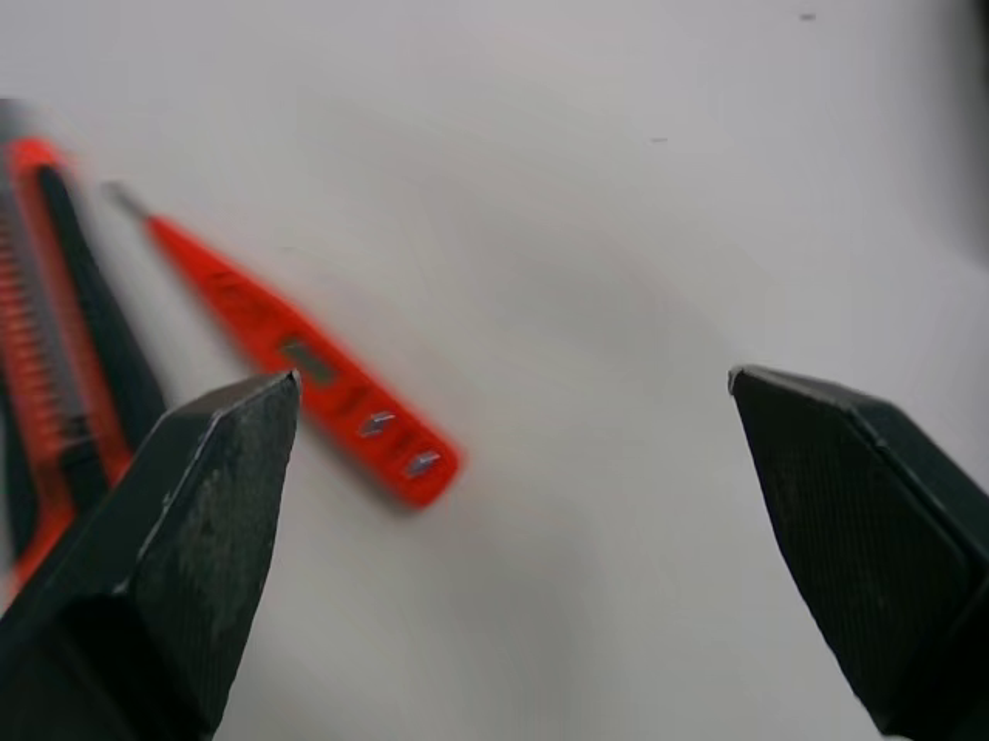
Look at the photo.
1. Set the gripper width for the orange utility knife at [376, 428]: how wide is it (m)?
0.018 meters
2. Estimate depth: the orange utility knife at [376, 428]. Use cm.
15.8 centimeters
